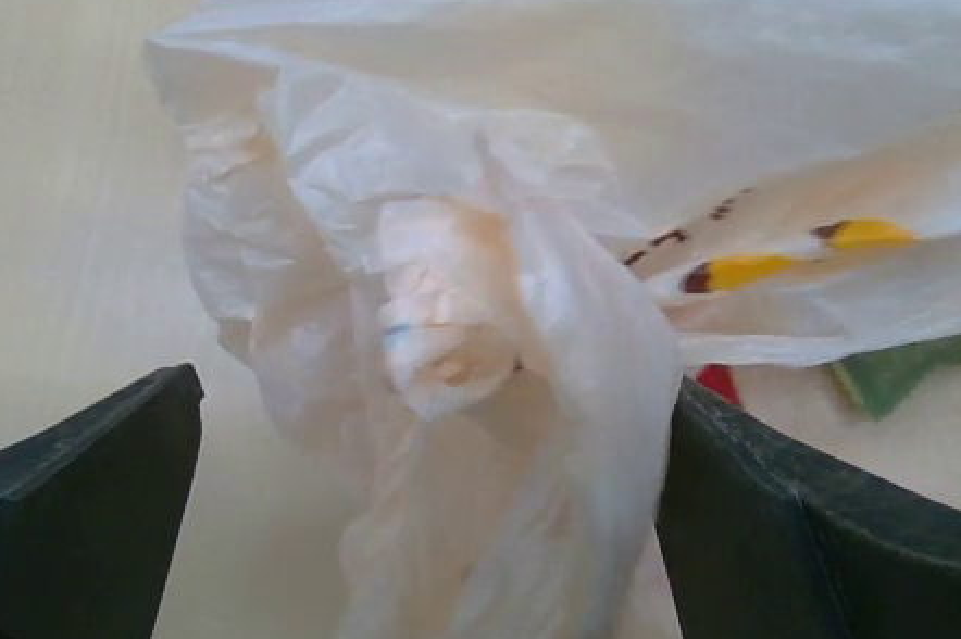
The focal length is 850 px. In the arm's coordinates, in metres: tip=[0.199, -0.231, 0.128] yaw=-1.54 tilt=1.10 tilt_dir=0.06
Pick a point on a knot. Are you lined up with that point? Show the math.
Knot: at (448, 316)
Where the gripper would land, going straight down: (416, 387)
Offset right in the image: about 0.007 m
Offset up in the image: about 0.006 m
Image right, in the arm's axes = (cos(yaw), sin(yaw)) = (cos(-1.54), sin(-1.54)) = (0.031, -1.000)
Image up, in the arm's axes = (-sin(yaw), cos(yaw)) = (1.000, 0.031)
Move = offset right * image right + offset up * image up = 0.007 * (0.031, -1.000) + 0.006 * (1.000, 0.031) = (0.006, -0.007) m
Target = tip + move = (0.199, -0.231) + (0.006, -0.007) = (0.205, -0.238) m
Distance to move = sqrt(0.006^2 + (-0.007)^2) = 0.009 m
Lined up (within 0.02 m)? 0.009 < 0.02, so yes
